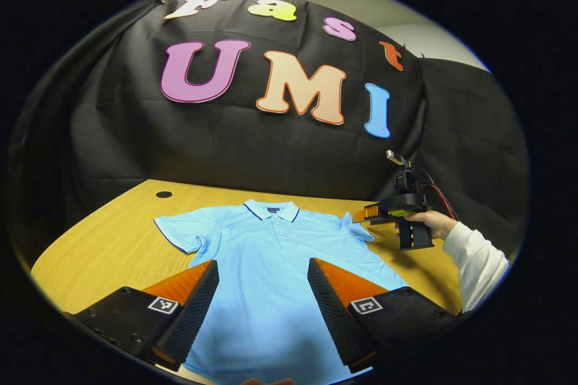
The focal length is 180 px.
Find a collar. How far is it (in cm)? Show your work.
Location: (289, 211)
Edge pixels: (249, 209), (298, 212)
Span in pixels = sqrt((298 - 249)^2 + (212 - 209)^2) = 49 px
Real span ≈ 13.8 cm
Depth = focal length * real span / span in pixels = 180 * 13.8 / 49 = 50.7 cm
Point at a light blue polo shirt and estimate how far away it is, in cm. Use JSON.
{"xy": [279, 243], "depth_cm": 33.9}
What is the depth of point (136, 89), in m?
0.436
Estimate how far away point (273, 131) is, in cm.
57.1
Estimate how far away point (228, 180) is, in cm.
62.2
